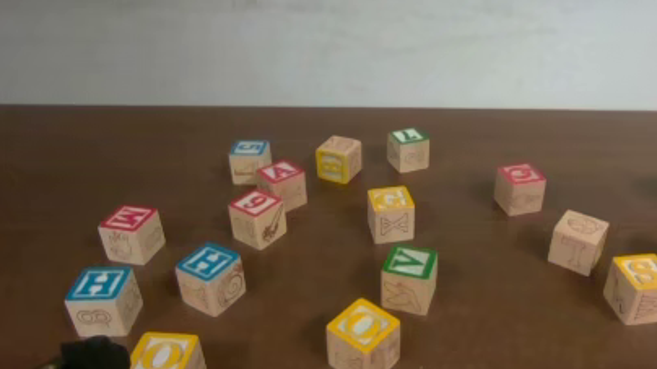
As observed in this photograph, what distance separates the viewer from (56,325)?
35.4cm

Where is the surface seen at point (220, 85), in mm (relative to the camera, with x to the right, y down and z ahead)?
(-126, -118, 642)

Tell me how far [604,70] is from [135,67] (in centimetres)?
54.5

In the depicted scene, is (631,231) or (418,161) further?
(418,161)

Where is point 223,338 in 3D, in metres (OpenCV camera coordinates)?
(-0.063, 0.094, 0.332)

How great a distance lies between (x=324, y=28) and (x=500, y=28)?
0.642 feet

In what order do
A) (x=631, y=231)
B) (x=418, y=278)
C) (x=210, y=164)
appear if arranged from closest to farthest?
(x=418, y=278)
(x=631, y=231)
(x=210, y=164)

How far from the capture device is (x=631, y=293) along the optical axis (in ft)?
1.014

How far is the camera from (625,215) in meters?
0.418

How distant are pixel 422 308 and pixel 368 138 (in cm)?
26.1

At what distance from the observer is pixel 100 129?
2.003ft

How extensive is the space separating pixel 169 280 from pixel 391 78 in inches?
13.75

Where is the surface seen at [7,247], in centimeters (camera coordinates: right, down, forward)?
(-24.3, 4.8, 43.0)

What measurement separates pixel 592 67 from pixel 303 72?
13.20 inches

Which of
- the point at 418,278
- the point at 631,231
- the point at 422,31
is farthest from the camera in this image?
the point at 422,31

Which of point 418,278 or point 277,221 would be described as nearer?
point 418,278

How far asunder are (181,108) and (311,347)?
415 millimetres

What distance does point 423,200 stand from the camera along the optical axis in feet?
1.488

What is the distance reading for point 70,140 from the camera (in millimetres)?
589

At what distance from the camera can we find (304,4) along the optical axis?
1.904 ft

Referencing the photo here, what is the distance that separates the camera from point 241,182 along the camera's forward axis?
491 millimetres

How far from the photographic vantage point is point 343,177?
0.482m

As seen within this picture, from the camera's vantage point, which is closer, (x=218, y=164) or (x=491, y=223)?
(x=491, y=223)
